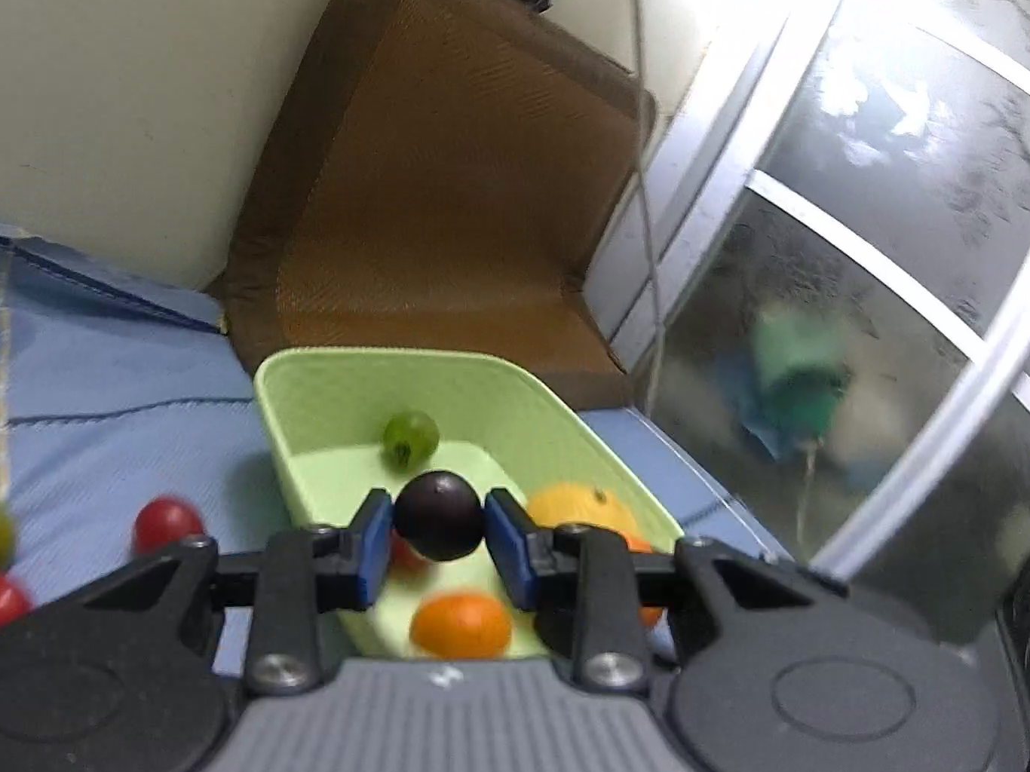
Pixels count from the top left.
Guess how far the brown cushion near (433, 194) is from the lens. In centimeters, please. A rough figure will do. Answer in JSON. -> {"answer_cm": 40}
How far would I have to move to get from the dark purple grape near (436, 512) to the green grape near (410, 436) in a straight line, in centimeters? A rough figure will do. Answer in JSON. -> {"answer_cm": 14}
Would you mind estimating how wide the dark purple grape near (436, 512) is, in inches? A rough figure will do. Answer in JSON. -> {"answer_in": 1}
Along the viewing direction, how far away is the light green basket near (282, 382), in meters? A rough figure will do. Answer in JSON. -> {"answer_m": 0.25}
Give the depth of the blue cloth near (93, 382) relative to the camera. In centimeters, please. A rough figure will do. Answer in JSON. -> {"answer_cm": 24}
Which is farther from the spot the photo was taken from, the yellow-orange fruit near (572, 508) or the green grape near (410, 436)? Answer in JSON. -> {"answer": "green grape"}
